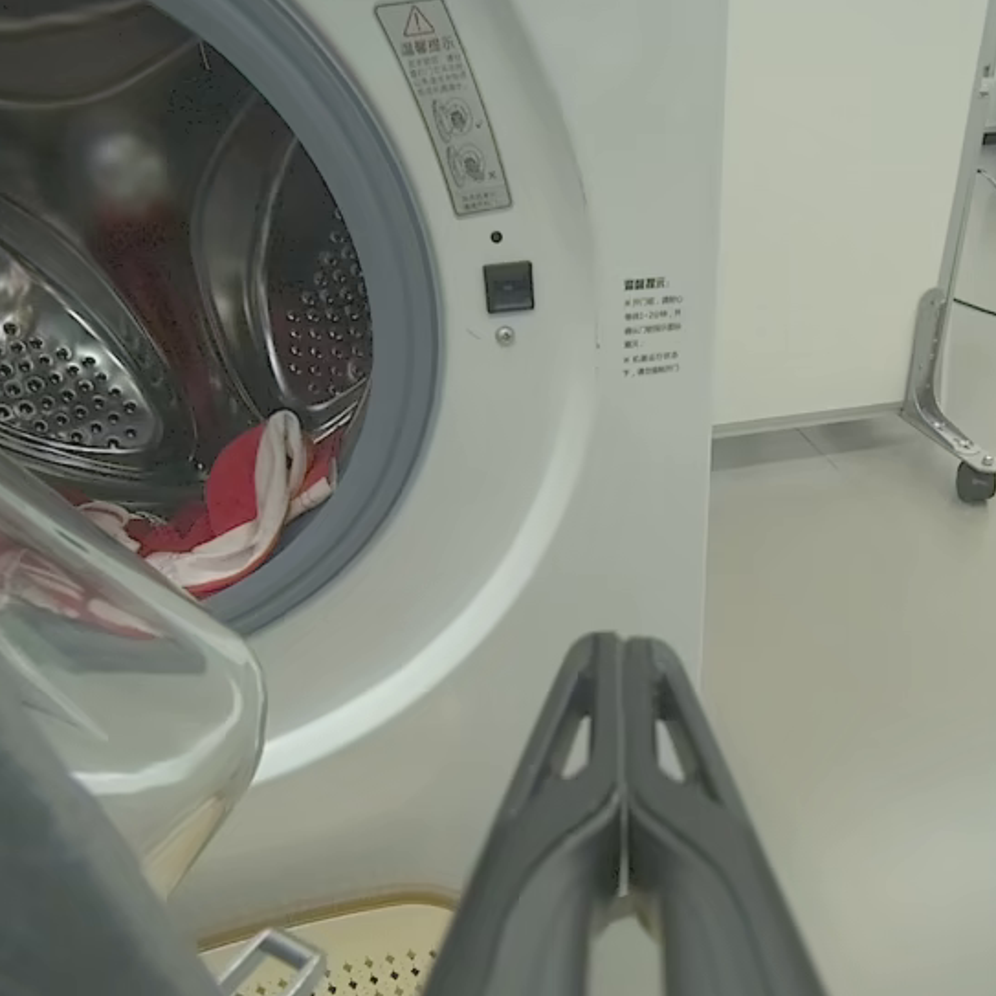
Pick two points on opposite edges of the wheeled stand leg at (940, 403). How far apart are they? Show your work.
True size: about 24.0 cm
Edge pixels: (915, 327), (973, 503)
Apparent size = sqrt((973 - 915)^2 + (503 - 327)^2) = 185 px
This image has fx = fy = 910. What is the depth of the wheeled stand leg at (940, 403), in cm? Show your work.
Distance from the camera = focal length * true size / apparent size = 910 * 24.0 / 185 = 118.1 cm
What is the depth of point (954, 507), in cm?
111.6
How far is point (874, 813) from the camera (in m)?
0.721
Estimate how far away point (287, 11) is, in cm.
30.6
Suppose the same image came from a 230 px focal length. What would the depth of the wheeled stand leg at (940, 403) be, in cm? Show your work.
Distance from the camera = focal length * true size / apparent size = 230 * 24.0 / 185 = 29.8 cm
